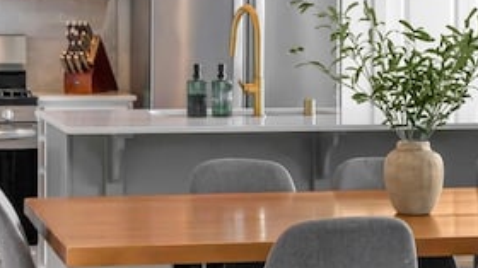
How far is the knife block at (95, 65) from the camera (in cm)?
673.0
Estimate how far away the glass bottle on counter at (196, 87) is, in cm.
517.6
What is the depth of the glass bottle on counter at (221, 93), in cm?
520.3
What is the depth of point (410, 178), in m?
3.646
